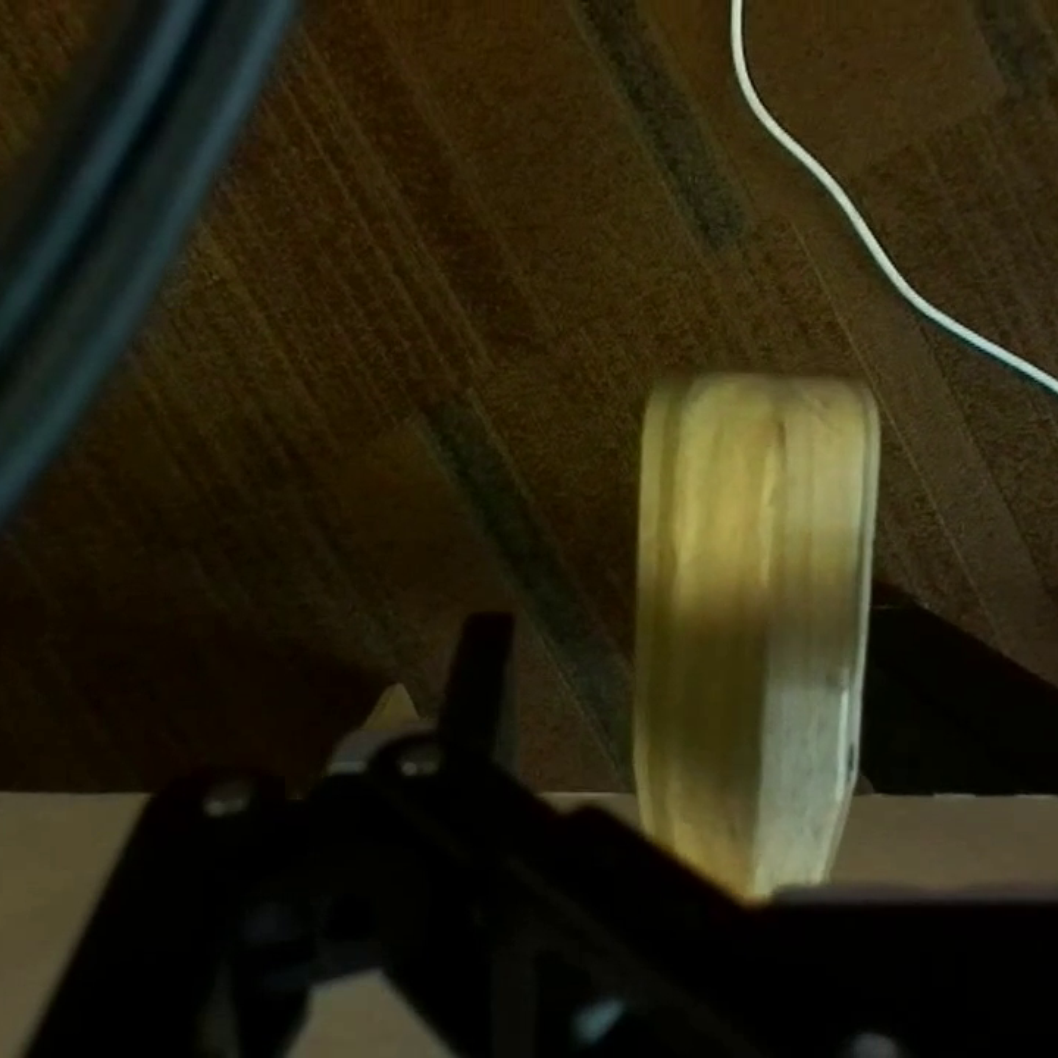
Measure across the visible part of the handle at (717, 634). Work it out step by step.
Physical span: about 3.5 cm
Edges: (635, 631), (867, 641)
Span in pixels = sqrt((867 - 635)^2 + (641 - 631)^2) = 232 px
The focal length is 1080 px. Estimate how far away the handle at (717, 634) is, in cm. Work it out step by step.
Distance from the camera = focal length * physical span / span in pixels = 1080 * 3.5 / 232 = 16.3 cm
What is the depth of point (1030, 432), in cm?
103.5
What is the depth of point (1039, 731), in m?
0.65
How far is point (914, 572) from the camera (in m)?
1.04
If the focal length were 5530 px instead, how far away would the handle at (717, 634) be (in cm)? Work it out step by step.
Distance from the camera = focal length * physical span / span in pixels = 5530 * 3.5 / 232 = 83.4 cm
